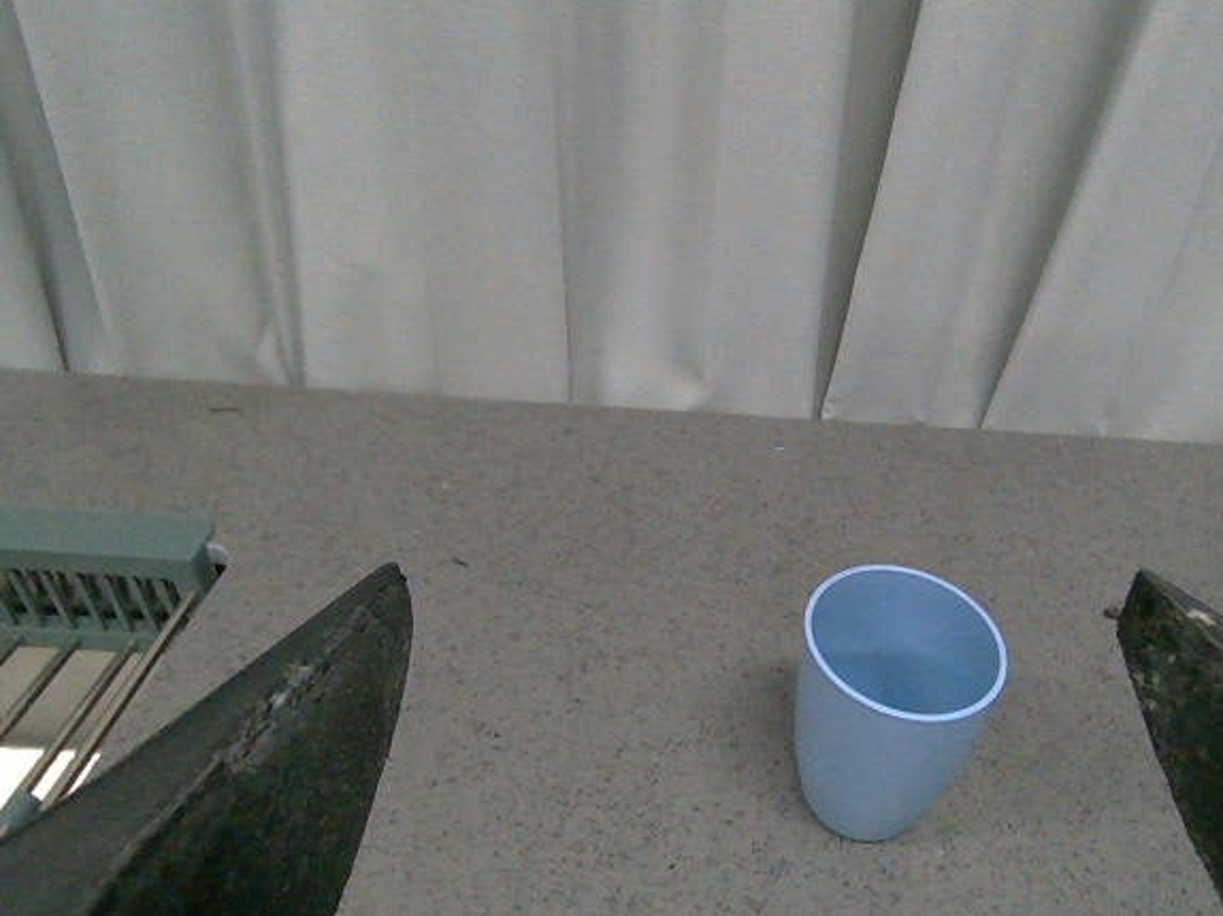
estimated width of the blue cup at [906, 661] (millimeters) = 71
the blue cup at [906, 661] overall length (millimeters) = 114
3D dist the pale green slatted rack at [92, 578] to the blue cup at [906, 661] (millimeters) = 433
distance from camera to the blue cup at [906, 661] (millimeters) = 379
